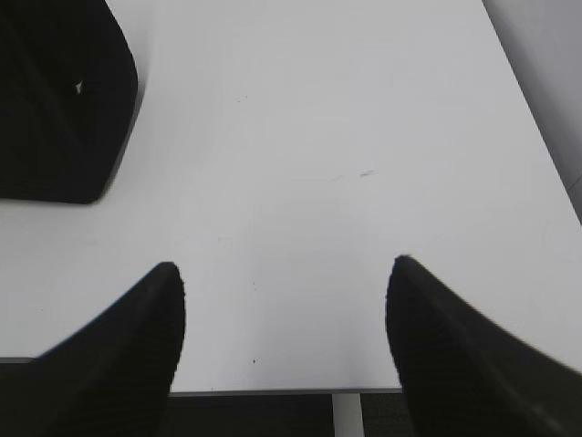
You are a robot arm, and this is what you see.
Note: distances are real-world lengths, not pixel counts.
Report the point-to-point distance between the point at (15, 217) and the point at (232, 315). Reply in plain English.
Answer:
roughly 20.1 centimeters
Report the point-to-point distance between the point at (289, 328) and the point at (457, 252). Reply in plain English.
Answer:
roughly 15.2 centimeters
Report the point-to-point distance between the point at (198, 23) and the point at (470, 88). Reply in plain English.
Answer:
roughly 30.4 centimeters
depth from camera for the point at (289, 328)
Reply in plain English.
Answer:
Looks like 33.5 centimeters.
Which one's further back, the point at (198, 23) or the point at (457, 252)? Reply in plain English.
Answer:
The point at (198, 23) is deeper.
